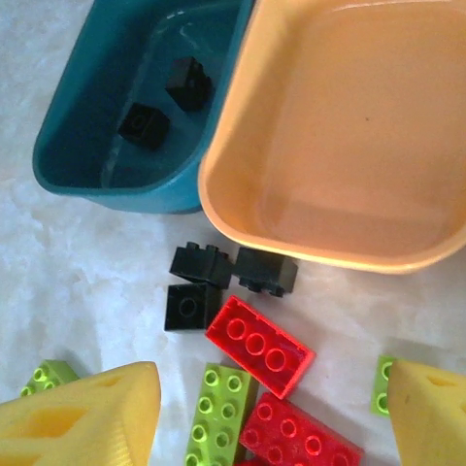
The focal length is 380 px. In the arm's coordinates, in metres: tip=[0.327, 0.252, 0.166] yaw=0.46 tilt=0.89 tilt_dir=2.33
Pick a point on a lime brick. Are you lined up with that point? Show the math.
Lime brick: at (227, 395)
Going straight down, the gripper lands at: (361, 386)
Gap right in the picture: about -0.078 m
Gap up in the picture: about -0.004 m
Picture right, in the arm's axes = (cos(yaw), sin(yaw)) = (cos(0.46), sin(0.46)) = (0.896, 0.444)
Picture up, in the arm's axes = (-sin(yaw), cos(yaw)) = (-0.444, 0.896)
Move = gap right * picture right + gap up * picture up = -0.078 * (0.896, 0.444) + (-0.004) * (-0.444, 0.896) = (-0.068, -0.038) m
Target = tip + move = (0.327, 0.252) + (-0.068, -0.038) = (0.259, 0.214) m
Distance to move = sqrt((-0.068)^2 + (-0.038)^2) = 0.078 m
Lined up (within 0.02 m)? 0.078 >= 0.02, so no
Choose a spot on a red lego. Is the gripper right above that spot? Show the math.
Red lego: at (277, 359)
Going straight down, the gripper lands at: (361, 386)
Gap right in the picture: about -0.046 m
Gap up in the picture: about 0.016 m
Picture right, in the arm's axes = (cos(yaw), sin(yaw)) = (cos(0.46), sin(0.46)) = (0.896, 0.444)
Picture up, in the arm's axes = (-sin(yaw), cos(yaw)) = (-0.444, 0.896)
Move = gap right * picture right + gap up * picture up = -0.046 * (0.896, 0.444) + 0.016 * (-0.444, 0.896) = (-0.048, -0.006) m
Target = tip + move = (0.327, 0.252) + (-0.048, -0.006) = (0.279, 0.246) m
Distance to move = sqrt((-0.048)^2 + (-0.006)^2) = 0.048 m
Lined up (within 0.02 m)? 0.048 >= 0.02, so no
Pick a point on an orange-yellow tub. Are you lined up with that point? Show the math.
Orange-yellow tub: at (354, 155)
Going straight down, the gripper lands at: (361, 386)
Gap right in the picture: about 0.012 m
Gap up in the picture: about 0.154 m
Picture right, in the arm's axes = (cos(yaw), sin(yaw)) = (cos(0.46), sin(0.46)) = (0.896, 0.444)
Picture up, in the arm's axes = (-sin(yaw), cos(yaw)) = (-0.444, 0.896)
Move = gap right * picture right + gap up * picture up = 0.012 * (0.896, 0.444) + 0.154 * (-0.444, 0.896) = (-0.058, 0.143) m
Target = tip + move = (0.327, 0.252) + (-0.058, 0.143) = (0.269, 0.395) m
Distance to move = sqrt((-0.058)^2 + 0.143^2) = 0.154 m
Lined up (within 0.02 m)? 0.154 >= 0.02, so no
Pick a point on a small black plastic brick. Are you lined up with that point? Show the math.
Small black plastic brick: at (146, 126)
Going straight down, the gripper lands at: (361, 386)
Gap right in the picture: about -0.155 m
Gap up in the picture: about 0.206 m
Picture right, in the arm's axes = (cos(yaw), sin(yaw)) = (cos(0.46), sin(0.46)) = (0.896, 0.444)
Picture up, in the arm's axes = (-sin(yaw), cos(yaw)) = (-0.444, 0.896)
Move = gap right * picture right + gap up * picture up = -0.155 * (0.896, 0.444) + 0.206 * (-0.444, 0.896) = (-0.230, 0.116) m
Target = tip + move = (0.327, 0.252) + (-0.230, 0.116) = (0.097, 0.368) m
Distance to move = sqrt((-0.230)^2 + 0.116^2) = 0.258 m
Lined up (within 0.02 m)? 0.258 >= 0.02, so no
